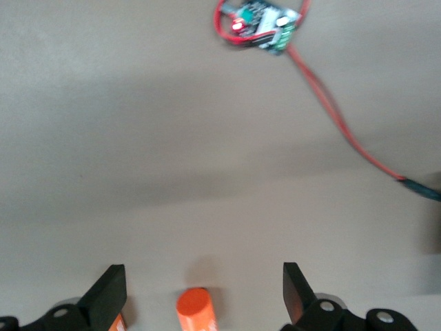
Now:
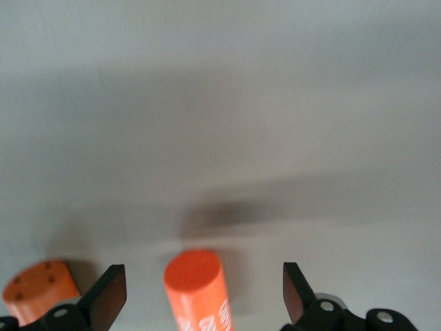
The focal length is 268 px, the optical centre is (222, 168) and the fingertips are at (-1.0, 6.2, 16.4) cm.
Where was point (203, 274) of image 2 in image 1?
[200, 303]
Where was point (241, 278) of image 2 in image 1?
[223, 305]
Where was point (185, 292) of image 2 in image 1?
[189, 314]
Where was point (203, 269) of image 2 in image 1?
[199, 300]
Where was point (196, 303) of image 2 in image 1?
[196, 321]
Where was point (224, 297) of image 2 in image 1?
[212, 317]
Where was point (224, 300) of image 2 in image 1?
[213, 319]
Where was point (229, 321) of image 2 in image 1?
out of view
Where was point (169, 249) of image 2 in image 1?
[178, 288]
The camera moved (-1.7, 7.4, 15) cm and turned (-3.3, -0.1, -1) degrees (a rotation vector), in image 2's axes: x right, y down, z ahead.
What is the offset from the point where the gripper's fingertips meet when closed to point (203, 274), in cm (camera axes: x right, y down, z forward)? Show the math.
Same point in image 1: (200, 303)
Lens distortion: small, but there's too little parallax to triangulate reliably
Depth by eye ≈ 20.2 cm
Right of the camera = (x - centre x) × depth / focal length = (203 - 222) × 20.2 / 268 = -1.4 cm
Down from the camera = (y - centre y) × depth / focal length = (274 - 168) × 20.2 / 268 = 8.0 cm
Offset = (right, down, depth) - fingertips = (-1.4, 8.0, 20.2) - (-1.0, 6.2, 16.4) = (-0.4, 1.8, 3.8) cm
If I closed now, would that point be between the fingertips? no
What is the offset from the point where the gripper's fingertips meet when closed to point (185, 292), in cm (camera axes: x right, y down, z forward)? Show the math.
Same point in image 1: (189, 314)
Lens distortion: small
Without the rotation = (189, 314) rotated by (3.3, 0.1, 1) degrees = (188, 294)
Parallax in x = 188 - 185 = 3 px, too small to triangulate
Depth by eye ≈ 19.3 cm
Right of the camera = (x - centre x) × depth / focal length = (185 - 222) × 19.3 / 268 = -2.7 cm
Down from the camera = (y - centre y) × depth / focal length = (292 - 168) × 19.3 / 268 = 8.9 cm
Offset = (right, down, depth) - fingertips = (-2.7, 8.9, 19.3) - (-1.0, 6.2, 16.4) = (-1.7, 2.7, 2.9) cm
If I closed now, would that point be between the fingertips? no
